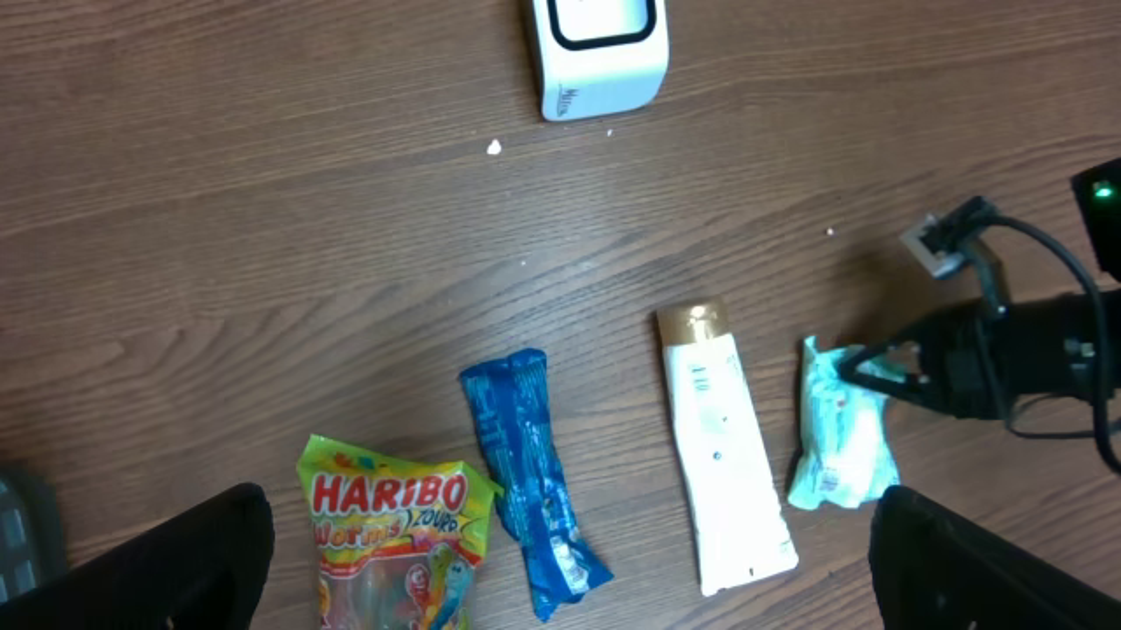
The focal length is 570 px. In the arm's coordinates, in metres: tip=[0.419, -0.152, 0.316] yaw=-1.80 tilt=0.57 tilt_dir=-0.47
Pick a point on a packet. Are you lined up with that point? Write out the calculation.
Packet: at (398, 510)
Where the gripper would land: (492, 406)
Error right in the image ~ -0.059 m
Error up in the image ~ -0.066 m
Image right, in the arm's axes = (cos(yaw), sin(yaw)) = (cos(-1.80), sin(-1.80)) = (-0.227, -0.974)
Image up, in the arm's axes = (-sin(yaw), cos(yaw)) = (0.974, -0.227)
Move = error right * image right + error up * image up = -0.059 * (-0.227, -0.974) + (-0.066) * (0.974, -0.227) = (-0.051, 0.072) m
Target = tip + move = (0.419, -0.152) + (-0.051, 0.072) = (0.368, -0.080) m
Length of the move = sqrt((-0.051)**2 + 0.072**2) = 0.088 m
Lined up (within 0.02 m)? 0.088 >= 0.02, so no
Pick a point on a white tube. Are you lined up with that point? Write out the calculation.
White tube: at (745, 545)
Where the gripper would land: (492, 406)
Error right in the image ~ 0.186 m
Error up in the image ~ -0.100 m
Image right, in the arm's axes = (cos(yaw), sin(yaw)) = (cos(-1.80), sin(-1.80)) = (-0.227, -0.974)
Image up, in the arm's axes = (-sin(yaw), cos(yaw)) = (0.974, -0.227)
Move = error right * image right + error up * image up = 0.186 * (-0.227, -0.974) + (-0.100) * (0.974, -0.227) = (-0.140, -0.158) m
Target = tip + move = (0.419, -0.152) + (-0.140, -0.158) = (0.279, -0.310) m
Length of the move = sqrt((-0.140)**2 + (-0.158)**2) = 0.211 m
Lined up (within 0.02 m)? 0.211 >= 0.02, so no
